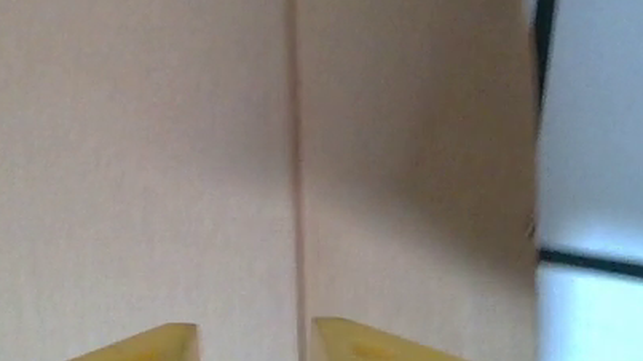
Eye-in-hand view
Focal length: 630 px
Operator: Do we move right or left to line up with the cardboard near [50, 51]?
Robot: left
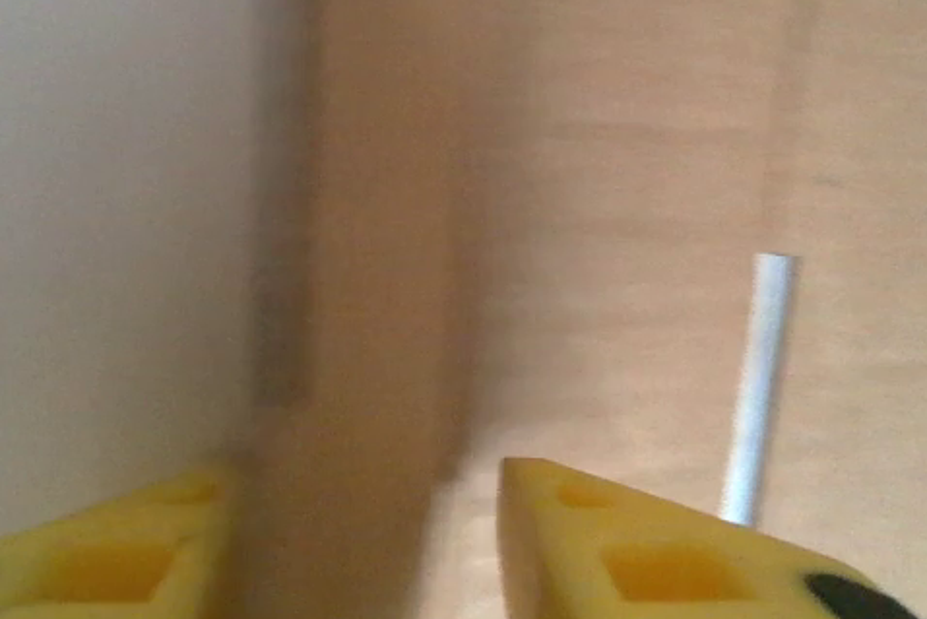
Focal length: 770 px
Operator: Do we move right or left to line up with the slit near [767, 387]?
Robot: right
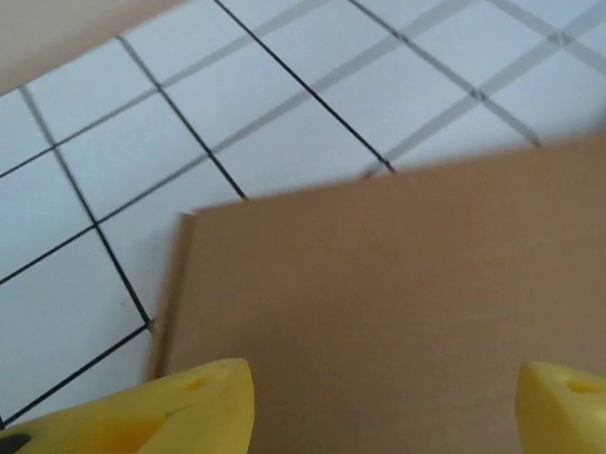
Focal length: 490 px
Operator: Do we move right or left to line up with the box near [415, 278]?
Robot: right
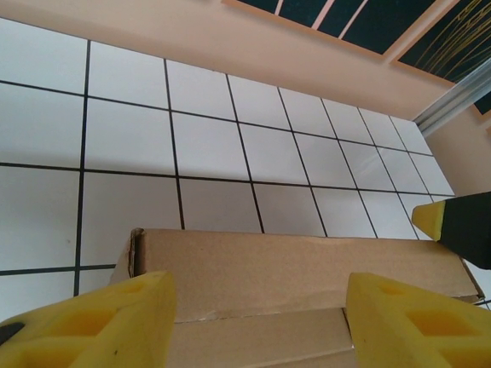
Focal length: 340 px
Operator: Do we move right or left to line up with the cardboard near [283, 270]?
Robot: right
